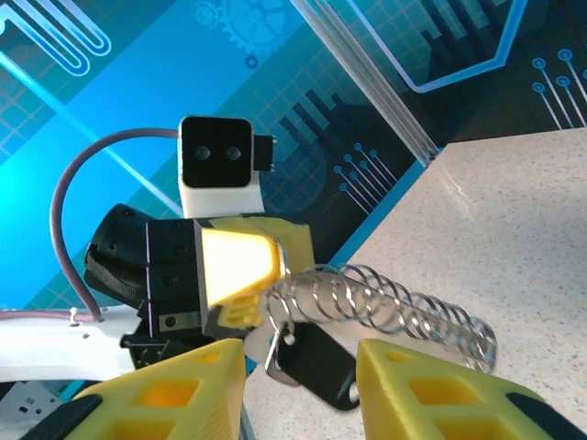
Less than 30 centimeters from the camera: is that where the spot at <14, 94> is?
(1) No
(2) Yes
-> 1
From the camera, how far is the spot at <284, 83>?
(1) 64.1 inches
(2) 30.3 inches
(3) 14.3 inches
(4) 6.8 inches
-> 2
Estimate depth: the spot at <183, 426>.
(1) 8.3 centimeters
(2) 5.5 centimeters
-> 2
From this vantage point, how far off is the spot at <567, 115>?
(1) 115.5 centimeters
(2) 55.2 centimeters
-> 2
